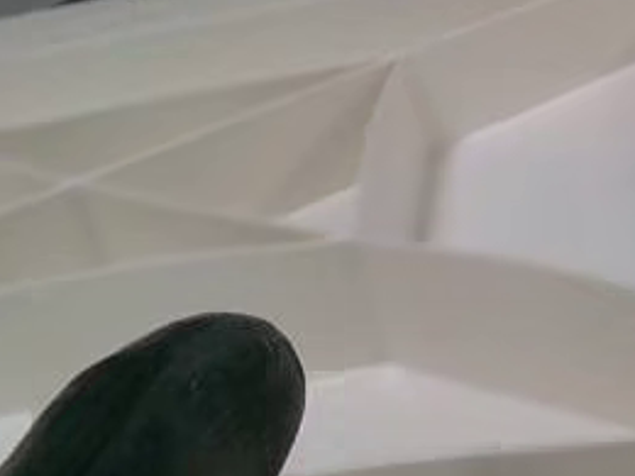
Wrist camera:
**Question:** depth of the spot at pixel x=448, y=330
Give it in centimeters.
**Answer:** approx. 20.5 centimeters

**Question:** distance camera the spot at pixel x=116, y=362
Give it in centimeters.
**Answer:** approx. 8.4 centimeters

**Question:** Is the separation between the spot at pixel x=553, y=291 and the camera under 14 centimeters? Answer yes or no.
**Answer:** no

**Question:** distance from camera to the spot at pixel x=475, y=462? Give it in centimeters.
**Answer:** approx. 14.9 centimeters

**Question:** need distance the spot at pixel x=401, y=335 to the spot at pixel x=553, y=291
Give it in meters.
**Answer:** approx. 0.036 meters

